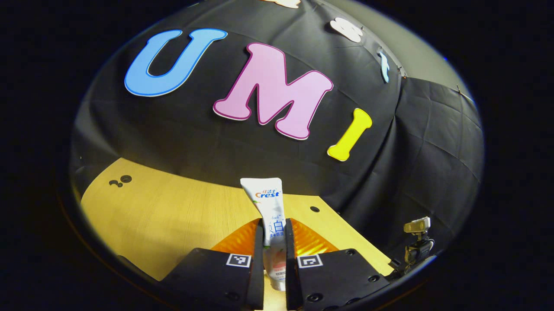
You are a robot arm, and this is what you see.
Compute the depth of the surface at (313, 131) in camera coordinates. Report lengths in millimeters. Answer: 528 mm
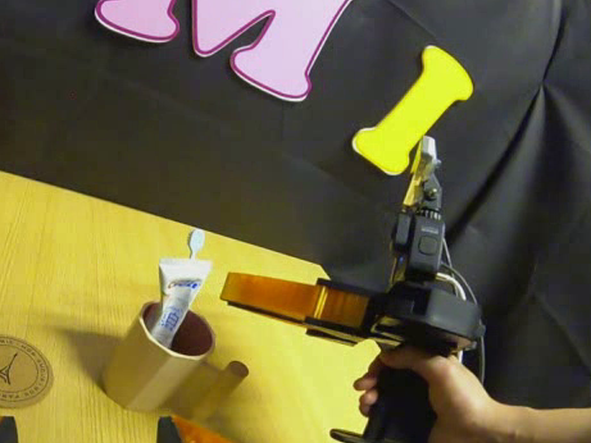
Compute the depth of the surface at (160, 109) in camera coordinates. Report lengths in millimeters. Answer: 590 mm
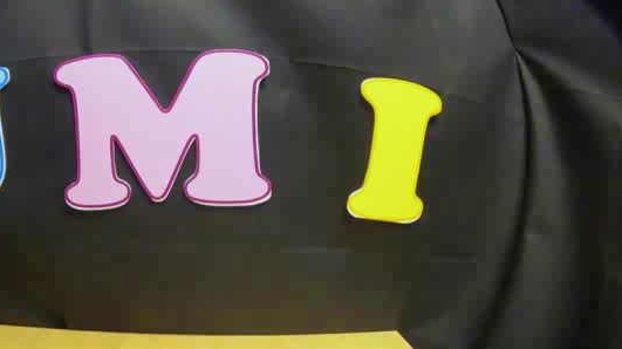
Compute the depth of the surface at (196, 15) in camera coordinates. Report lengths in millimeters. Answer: 595 mm
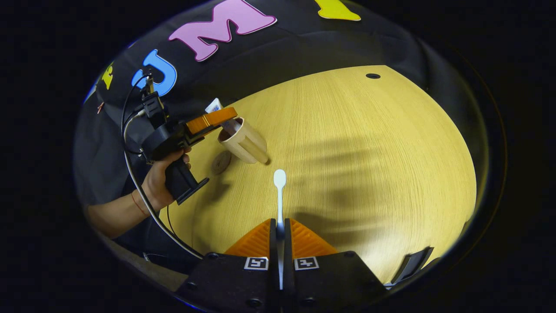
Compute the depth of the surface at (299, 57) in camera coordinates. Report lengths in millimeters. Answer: 390 mm
